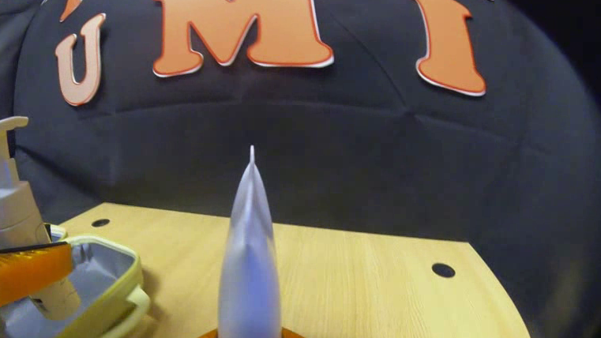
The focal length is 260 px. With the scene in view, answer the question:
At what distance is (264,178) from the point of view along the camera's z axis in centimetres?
52.3

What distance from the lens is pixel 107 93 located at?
0.47 m

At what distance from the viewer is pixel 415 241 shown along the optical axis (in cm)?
52.3

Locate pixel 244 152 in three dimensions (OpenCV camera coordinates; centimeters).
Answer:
(-11.0, -4.0, 50.2)

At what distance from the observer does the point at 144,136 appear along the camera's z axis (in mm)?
505

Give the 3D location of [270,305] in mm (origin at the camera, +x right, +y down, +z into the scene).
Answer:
(-10, 60, 86)

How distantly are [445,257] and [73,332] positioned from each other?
0.65 metres

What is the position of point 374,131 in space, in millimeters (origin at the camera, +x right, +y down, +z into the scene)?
(138, -82, 455)

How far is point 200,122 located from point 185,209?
0.26 m

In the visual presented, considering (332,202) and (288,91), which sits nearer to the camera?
(288,91)

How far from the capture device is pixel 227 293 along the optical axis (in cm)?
8.4

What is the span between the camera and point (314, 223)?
55.6 cm

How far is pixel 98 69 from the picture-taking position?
1.434 ft

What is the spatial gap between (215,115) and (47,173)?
2.266ft

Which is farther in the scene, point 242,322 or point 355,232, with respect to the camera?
point 355,232

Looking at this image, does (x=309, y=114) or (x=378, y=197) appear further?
(x=378, y=197)

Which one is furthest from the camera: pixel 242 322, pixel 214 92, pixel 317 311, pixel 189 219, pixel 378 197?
pixel 189 219

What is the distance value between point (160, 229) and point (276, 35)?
527 millimetres

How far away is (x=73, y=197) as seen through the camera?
564 millimetres

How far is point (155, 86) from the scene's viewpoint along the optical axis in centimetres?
45.4

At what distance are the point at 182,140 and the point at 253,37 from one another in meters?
0.29

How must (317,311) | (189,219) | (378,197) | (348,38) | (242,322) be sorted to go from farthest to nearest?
1. (189,219)
2. (378,197)
3. (348,38)
4. (317,311)
5. (242,322)

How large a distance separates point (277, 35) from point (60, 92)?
2.088 feet
